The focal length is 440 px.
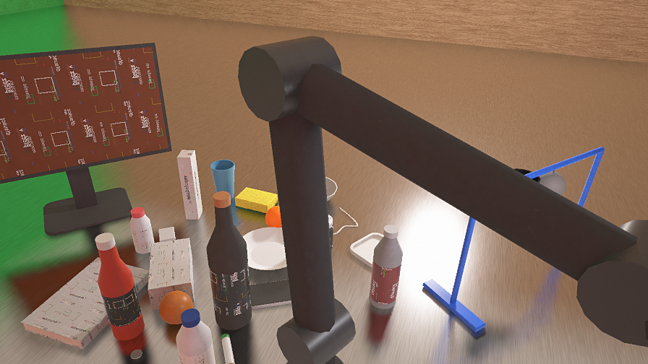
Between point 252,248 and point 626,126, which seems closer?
point 252,248

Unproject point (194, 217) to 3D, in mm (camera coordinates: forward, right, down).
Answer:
(1243, -361, 100)

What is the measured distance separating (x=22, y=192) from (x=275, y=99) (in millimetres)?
1194

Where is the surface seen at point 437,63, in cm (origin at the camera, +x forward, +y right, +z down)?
(277.4, 71.0, -73.7)

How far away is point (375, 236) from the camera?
119.6 cm

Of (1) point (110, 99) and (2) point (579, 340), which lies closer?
(2) point (579, 340)

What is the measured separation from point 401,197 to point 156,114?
75.9 cm

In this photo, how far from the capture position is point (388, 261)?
90.7 centimetres

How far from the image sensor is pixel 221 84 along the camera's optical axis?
90.68 inches

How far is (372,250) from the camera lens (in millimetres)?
1144

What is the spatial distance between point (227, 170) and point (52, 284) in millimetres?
509

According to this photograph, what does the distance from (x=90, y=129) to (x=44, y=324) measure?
513 mm

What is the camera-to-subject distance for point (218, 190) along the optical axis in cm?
132.0

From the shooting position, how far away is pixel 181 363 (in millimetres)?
760

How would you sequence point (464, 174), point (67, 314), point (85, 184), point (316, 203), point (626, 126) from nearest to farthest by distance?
1. point (464, 174)
2. point (316, 203)
3. point (67, 314)
4. point (85, 184)
5. point (626, 126)

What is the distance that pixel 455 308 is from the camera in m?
0.965

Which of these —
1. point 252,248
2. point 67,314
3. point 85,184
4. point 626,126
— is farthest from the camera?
point 626,126

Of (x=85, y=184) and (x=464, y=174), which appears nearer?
(x=464, y=174)

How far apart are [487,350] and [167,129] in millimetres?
993

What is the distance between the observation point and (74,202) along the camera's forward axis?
128.6 cm

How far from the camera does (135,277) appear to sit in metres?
1.004

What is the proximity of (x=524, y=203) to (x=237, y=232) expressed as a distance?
1.760 ft

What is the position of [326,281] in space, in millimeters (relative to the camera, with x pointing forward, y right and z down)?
(664, 4, 148)
